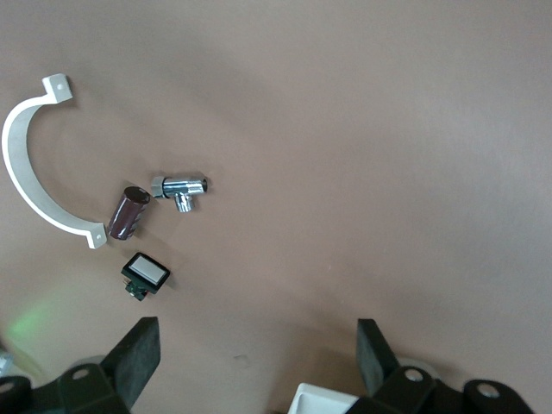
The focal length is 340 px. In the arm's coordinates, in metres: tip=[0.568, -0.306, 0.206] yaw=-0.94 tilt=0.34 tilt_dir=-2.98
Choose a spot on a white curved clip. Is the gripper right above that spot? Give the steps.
White curved clip: pixel (58, 92)
Going straight down, the gripper lands at: (299, 193)
Offset right in the picture ≈ -0.248 m
Offset up in the picture ≈ 0.106 m
Picture right, in the arm's axes = (cos(yaw), sin(yaw)) = (cos(-0.94), sin(-0.94)) = (0.590, -0.808)
Picture up, in the arm's axes = (-sin(yaw), cos(yaw)) = (0.808, 0.590)
Move = offset right × picture right + offset up × picture up = -0.248 × (0.590, -0.808) + 0.106 × (0.808, 0.590) = (-0.061, 0.263) m
Target = tip + move = (0.568, -0.306) + (-0.061, 0.263) = (0.507, -0.043) m
Distance to move = √((-0.061)² + 0.263²) = 0.270 m
Lined up (within 0.02 m)? 0.270 ≥ 0.02, so no
